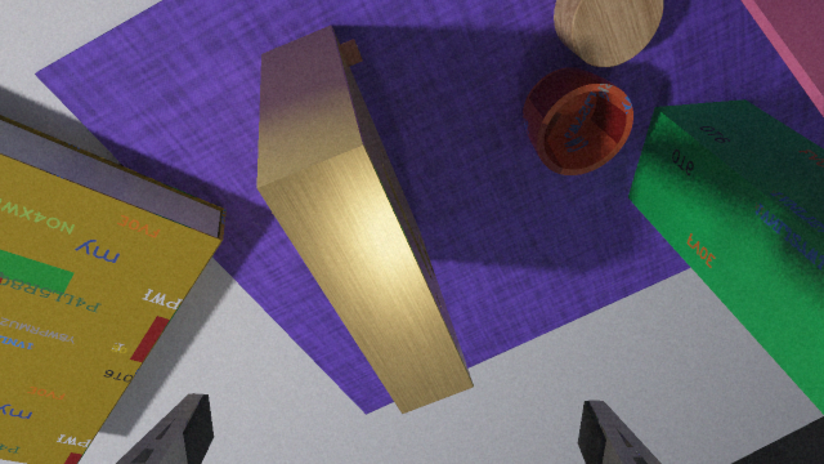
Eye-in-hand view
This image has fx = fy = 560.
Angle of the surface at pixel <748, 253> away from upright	0°
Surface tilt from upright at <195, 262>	90°
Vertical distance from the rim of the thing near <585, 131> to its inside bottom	1.1in
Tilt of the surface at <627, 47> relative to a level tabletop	0°
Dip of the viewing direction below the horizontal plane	51°
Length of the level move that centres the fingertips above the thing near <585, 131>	5.0in
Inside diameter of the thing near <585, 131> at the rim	1.8in
